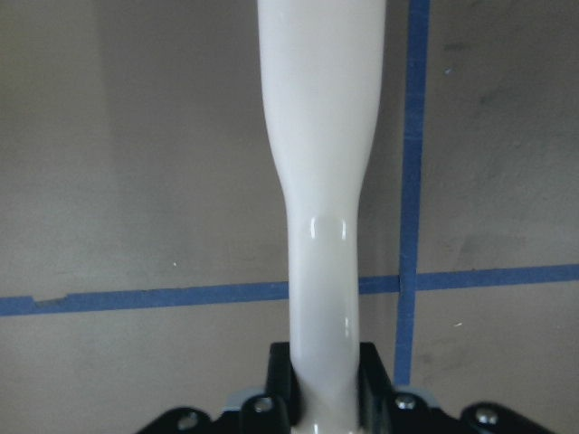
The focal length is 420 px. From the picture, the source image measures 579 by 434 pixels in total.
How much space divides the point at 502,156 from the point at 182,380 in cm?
20.6

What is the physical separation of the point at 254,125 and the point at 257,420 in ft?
0.433

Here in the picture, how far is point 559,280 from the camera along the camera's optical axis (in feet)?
0.779

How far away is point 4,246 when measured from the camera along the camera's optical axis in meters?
0.197

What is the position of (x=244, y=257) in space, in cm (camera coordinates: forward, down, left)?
(21.2, 2.2, 2.5)

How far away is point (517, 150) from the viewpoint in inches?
8.51

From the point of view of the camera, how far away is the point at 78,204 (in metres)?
0.197

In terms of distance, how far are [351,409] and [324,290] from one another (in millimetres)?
39

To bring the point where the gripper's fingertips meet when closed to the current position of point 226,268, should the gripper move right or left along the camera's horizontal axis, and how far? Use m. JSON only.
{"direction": "left", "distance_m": 0.045}

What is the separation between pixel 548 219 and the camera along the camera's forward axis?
228 mm

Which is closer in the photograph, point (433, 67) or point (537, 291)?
point (433, 67)

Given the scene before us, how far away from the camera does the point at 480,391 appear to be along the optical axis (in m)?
0.249

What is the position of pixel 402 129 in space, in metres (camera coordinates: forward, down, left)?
(0.206, -0.042, -0.053)

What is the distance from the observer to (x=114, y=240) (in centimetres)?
20.2

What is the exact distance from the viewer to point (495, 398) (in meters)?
0.252

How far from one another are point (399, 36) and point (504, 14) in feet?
0.173

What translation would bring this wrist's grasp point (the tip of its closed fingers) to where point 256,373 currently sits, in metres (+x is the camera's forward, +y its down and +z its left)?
(0.069, 0.027, 0.032)

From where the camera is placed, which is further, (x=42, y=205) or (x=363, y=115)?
(x=42, y=205)

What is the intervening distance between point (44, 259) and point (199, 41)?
127 mm

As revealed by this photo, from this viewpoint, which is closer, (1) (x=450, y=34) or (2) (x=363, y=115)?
(2) (x=363, y=115)

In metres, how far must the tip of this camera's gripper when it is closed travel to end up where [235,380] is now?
0.087

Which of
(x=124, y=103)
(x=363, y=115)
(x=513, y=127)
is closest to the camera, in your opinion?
(x=363, y=115)

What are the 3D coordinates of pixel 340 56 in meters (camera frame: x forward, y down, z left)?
(0.113, -0.043, -0.012)

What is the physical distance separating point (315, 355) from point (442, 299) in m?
0.131

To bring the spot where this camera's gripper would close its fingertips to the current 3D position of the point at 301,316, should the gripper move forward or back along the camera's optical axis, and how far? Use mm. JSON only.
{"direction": "back", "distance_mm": 35}

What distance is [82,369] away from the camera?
216 mm

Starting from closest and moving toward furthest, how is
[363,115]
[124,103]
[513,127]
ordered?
[363,115]
[124,103]
[513,127]
